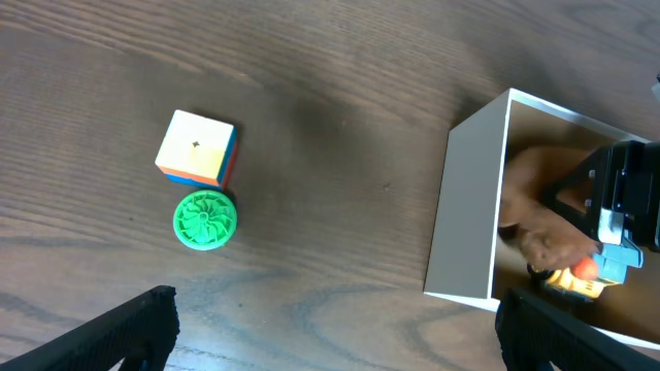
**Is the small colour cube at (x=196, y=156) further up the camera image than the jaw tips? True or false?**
True.

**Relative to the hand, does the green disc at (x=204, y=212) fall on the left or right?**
Left.

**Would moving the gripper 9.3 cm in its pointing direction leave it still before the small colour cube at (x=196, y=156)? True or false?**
true

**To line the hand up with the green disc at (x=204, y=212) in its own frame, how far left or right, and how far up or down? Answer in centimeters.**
Aligning the claw with the green disc at (x=204, y=212) in the gripper's frame takes 10.9 cm to the left and 7.4 cm down.

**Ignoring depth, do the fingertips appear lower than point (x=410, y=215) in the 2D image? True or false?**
True.

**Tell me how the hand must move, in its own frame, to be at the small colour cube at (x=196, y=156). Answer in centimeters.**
Move the gripper 11.0 cm to the left, 2.5 cm down and 18.3 cm forward.

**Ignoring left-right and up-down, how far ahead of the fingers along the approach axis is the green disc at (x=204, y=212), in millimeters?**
Something like 174 mm.

